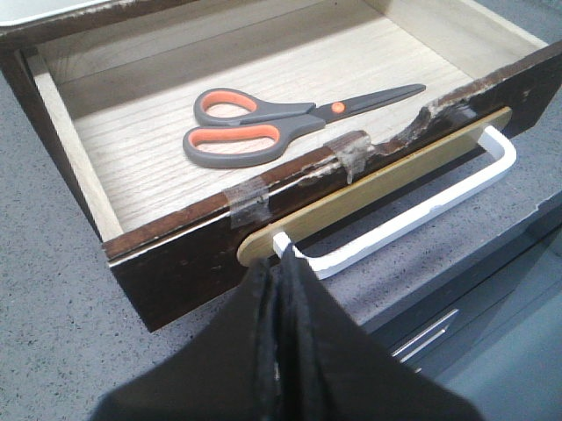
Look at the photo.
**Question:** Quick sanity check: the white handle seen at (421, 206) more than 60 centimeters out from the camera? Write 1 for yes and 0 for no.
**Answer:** 0

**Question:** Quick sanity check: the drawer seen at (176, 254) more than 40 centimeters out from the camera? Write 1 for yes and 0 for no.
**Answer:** 0

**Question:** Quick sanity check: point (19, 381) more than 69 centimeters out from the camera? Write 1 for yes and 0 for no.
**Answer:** 0

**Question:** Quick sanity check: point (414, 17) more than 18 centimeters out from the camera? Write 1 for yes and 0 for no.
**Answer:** 1

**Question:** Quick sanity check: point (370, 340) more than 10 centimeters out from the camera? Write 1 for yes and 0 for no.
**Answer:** 0

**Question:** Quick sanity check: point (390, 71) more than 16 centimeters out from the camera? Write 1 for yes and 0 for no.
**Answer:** 1

